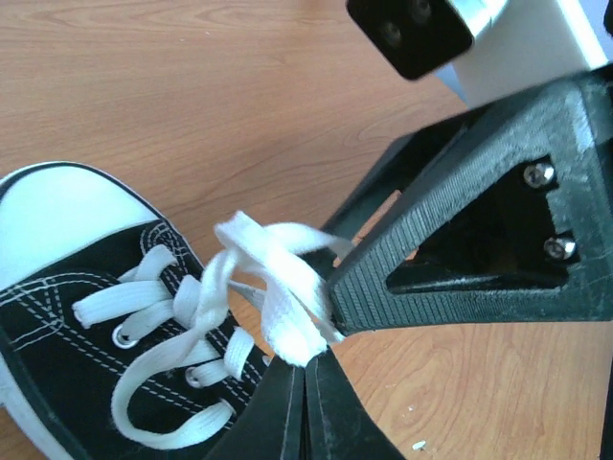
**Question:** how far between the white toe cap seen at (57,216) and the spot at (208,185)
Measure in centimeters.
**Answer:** About 11.0 cm.

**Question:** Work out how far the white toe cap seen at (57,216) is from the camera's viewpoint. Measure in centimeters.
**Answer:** Somewhere near 15.5 cm.

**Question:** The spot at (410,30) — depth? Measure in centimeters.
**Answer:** Depth: 11.6 cm.

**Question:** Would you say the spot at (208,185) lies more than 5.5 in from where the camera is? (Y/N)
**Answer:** Y

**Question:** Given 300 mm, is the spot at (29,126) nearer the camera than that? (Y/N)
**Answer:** Y

